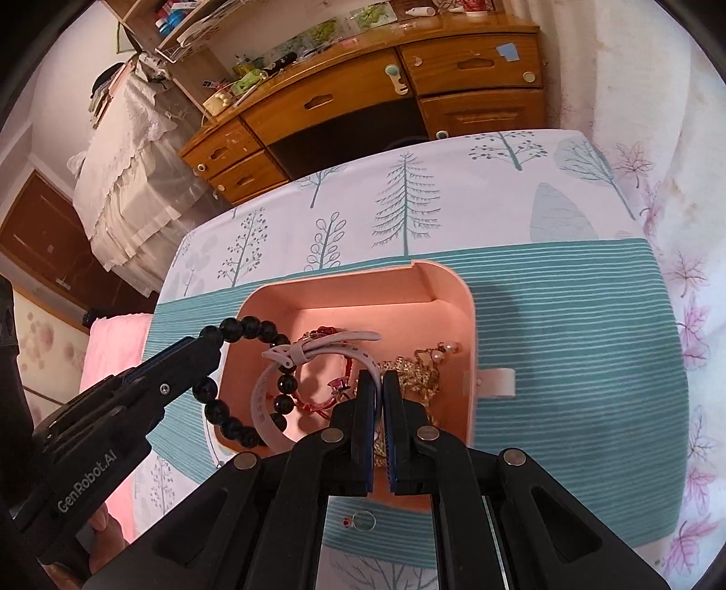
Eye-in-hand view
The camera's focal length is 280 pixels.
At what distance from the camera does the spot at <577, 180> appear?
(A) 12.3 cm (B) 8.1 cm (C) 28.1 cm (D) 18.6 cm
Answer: (D) 18.6 cm
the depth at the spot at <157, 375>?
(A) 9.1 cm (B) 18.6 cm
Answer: (A) 9.1 cm
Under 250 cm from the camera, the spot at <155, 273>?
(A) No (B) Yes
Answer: (B) Yes
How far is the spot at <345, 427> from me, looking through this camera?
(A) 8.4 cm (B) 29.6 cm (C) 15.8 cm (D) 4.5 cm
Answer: (A) 8.4 cm
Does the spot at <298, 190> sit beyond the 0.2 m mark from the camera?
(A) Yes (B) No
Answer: (A) Yes
